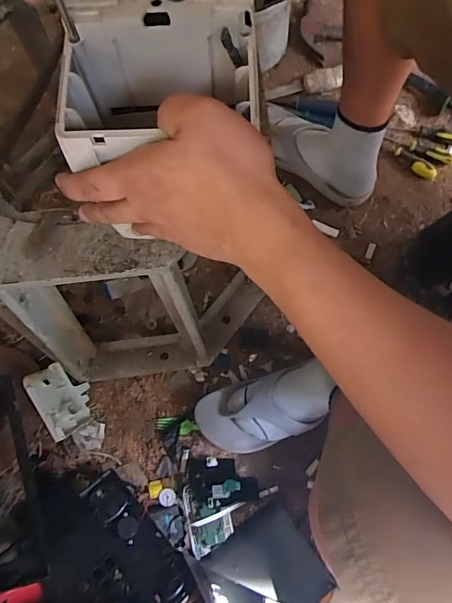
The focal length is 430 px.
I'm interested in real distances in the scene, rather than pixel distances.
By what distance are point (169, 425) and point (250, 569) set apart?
9.42 inches

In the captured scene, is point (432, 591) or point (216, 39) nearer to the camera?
point (432, 591)

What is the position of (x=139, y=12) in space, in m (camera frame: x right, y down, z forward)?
(-0.052, -0.173, 0.254)

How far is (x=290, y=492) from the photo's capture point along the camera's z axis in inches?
26.24

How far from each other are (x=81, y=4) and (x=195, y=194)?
141 millimetres

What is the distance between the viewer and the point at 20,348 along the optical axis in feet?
2.34

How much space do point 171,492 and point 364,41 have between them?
2.251 feet

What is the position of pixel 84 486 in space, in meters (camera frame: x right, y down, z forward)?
(-0.207, 0.271, 0.626)

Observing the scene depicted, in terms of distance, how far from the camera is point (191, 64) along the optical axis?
0.29 m

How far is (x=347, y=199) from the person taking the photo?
76.7 centimetres

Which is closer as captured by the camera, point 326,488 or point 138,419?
point 326,488

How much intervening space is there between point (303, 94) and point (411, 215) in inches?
12.30

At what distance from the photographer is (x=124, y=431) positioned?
69.5cm

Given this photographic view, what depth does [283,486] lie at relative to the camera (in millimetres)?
670

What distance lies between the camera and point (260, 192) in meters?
0.22

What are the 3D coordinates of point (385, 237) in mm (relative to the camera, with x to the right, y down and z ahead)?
(287, -114, 766)

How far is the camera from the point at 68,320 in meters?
0.55

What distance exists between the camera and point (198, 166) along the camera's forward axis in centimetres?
22.2

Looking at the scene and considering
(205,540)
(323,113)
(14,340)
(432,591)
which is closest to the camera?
(432,591)

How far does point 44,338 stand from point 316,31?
76.3 centimetres

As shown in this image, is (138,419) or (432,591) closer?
(432,591)

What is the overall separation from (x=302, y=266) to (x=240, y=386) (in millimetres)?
502

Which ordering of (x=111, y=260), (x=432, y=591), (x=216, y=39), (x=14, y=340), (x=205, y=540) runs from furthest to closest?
(x=14, y=340) → (x=205, y=540) → (x=111, y=260) → (x=216, y=39) → (x=432, y=591)
